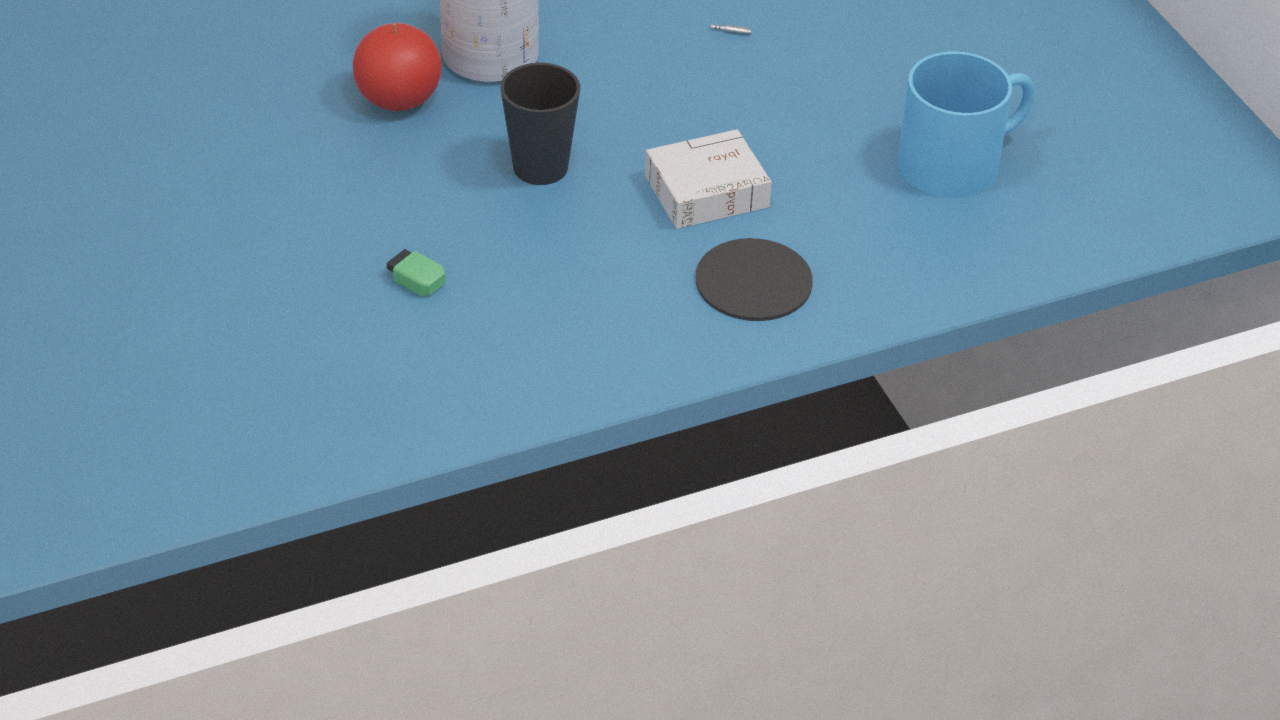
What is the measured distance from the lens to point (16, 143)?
1.96 m

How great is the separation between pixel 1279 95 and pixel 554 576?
1016 mm

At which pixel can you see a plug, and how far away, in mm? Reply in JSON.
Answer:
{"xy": [417, 272], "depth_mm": 1837}

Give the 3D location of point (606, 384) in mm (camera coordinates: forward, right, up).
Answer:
(1776, -25, -19)

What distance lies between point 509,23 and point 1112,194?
0.53 m

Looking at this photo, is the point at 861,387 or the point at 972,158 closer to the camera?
the point at 972,158

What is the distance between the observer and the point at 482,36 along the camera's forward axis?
1995mm

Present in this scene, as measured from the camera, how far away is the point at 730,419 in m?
2.92

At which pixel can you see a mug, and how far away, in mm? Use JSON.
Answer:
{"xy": [957, 139], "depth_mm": 1900}

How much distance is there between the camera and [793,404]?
2947 millimetres

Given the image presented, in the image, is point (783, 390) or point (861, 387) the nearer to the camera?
point (783, 390)

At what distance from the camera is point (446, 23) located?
2.01 meters

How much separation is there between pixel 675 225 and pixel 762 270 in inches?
3.45

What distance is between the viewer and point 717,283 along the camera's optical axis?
6.085 ft

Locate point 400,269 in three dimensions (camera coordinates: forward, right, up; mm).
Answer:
(1839, -189, 71)

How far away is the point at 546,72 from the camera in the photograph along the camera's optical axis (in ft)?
6.31

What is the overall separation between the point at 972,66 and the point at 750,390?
0.37m

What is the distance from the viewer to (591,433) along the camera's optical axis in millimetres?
1744

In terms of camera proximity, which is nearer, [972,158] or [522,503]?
[972,158]
